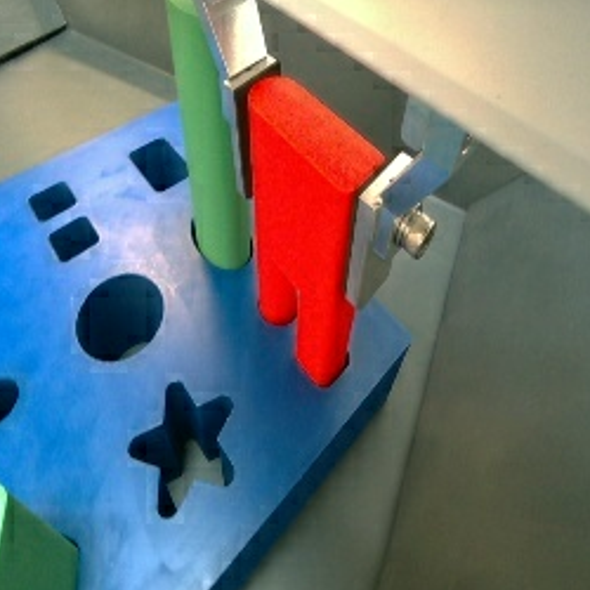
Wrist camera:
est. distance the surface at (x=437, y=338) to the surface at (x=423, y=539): 0.109 meters
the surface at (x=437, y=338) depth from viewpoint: 0.254 meters
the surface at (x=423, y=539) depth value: 0.174 meters
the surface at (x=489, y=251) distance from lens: 0.268 meters
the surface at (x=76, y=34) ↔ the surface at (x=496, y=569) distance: 0.553 meters
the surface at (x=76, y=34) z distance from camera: 0.438 meters
